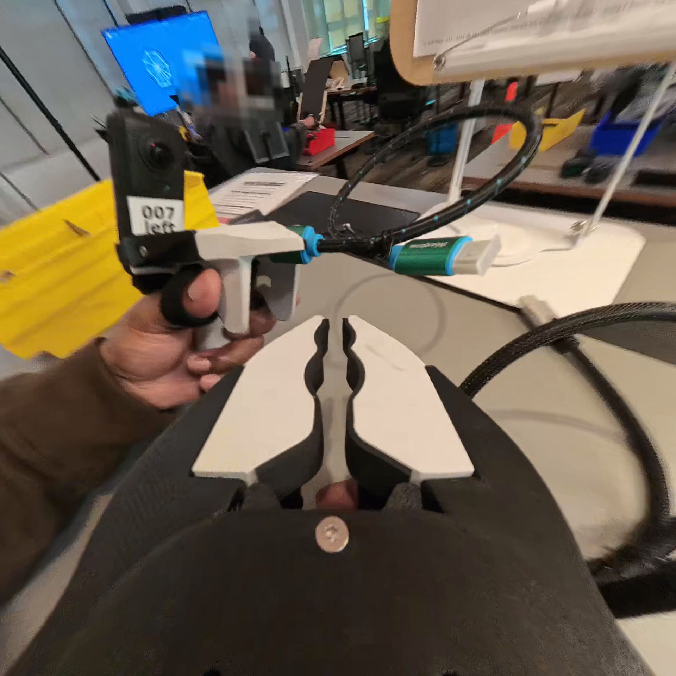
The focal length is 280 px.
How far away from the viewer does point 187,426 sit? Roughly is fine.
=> 0.07 meters
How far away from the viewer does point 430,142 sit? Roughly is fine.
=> 3.43 meters
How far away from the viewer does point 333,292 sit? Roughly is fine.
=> 0.33 meters
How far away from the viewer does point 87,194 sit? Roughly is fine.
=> 0.45 meters
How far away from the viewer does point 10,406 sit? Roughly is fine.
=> 0.17 meters
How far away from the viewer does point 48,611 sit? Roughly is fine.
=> 0.18 meters
